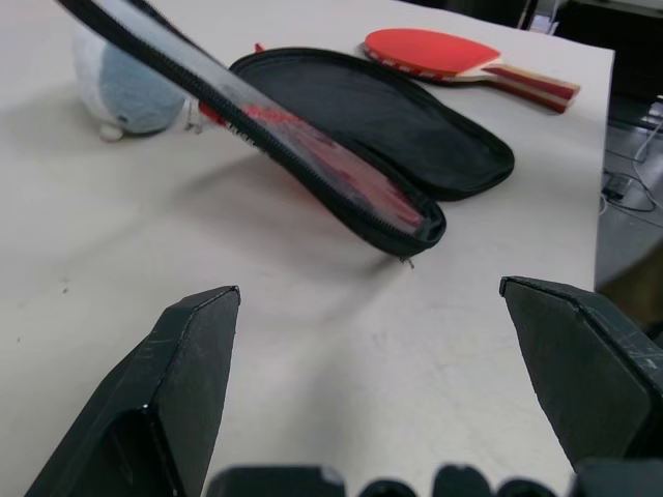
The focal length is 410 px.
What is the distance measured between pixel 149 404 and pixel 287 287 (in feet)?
0.448

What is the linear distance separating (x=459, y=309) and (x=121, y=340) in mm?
153

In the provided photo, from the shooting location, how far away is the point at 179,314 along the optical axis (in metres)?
0.077

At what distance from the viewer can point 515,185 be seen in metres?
0.285

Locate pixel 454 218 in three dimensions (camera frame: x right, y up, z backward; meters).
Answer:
(0.075, 0.019, -0.249)

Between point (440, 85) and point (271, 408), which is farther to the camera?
point (440, 85)

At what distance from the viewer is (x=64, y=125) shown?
255 mm

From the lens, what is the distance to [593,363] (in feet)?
0.229

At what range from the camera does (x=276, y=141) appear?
15.1 cm

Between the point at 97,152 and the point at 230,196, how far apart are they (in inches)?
3.47

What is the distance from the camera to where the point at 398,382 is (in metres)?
0.167

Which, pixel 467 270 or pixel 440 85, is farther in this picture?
pixel 440 85

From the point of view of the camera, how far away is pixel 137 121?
0.261 m

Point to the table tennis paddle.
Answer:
(436, 52)

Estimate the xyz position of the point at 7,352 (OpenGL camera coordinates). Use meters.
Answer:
(-0.127, -0.040, -0.156)

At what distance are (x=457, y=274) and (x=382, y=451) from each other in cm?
10.3

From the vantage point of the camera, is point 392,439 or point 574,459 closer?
point 574,459

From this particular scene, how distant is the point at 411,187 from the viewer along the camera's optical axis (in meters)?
0.256
